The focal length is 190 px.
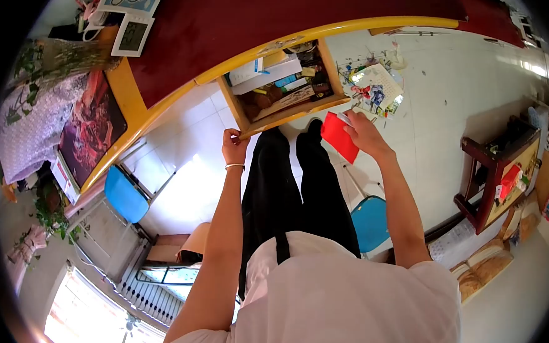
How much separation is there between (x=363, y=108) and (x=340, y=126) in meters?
0.721

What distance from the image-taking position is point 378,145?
370 millimetres

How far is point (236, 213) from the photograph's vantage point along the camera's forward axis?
0.424m

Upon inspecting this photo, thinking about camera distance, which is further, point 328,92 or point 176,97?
point 328,92

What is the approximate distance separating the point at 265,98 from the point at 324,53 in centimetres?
21.5

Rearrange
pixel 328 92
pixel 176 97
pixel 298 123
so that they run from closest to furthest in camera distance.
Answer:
pixel 176 97
pixel 328 92
pixel 298 123

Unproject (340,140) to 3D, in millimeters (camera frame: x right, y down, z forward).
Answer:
(166, -80, 464)

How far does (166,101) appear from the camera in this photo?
0.426m

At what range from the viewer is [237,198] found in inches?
18.02

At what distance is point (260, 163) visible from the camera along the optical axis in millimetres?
753

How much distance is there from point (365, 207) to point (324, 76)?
0.652 metres

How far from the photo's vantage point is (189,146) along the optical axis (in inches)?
51.94

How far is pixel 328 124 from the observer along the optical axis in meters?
0.471

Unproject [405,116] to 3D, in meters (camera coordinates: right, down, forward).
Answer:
(0.866, -0.379, 1.029)

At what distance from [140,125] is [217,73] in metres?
0.277

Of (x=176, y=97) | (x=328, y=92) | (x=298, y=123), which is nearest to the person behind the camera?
(x=176, y=97)

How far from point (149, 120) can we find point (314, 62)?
513 mm

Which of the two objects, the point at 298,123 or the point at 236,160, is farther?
the point at 298,123

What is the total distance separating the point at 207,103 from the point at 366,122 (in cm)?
95.7

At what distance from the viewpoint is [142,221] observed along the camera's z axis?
5.447 ft

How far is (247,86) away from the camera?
510 mm

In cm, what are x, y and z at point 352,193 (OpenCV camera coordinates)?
(57.3, 16.3, 132.2)
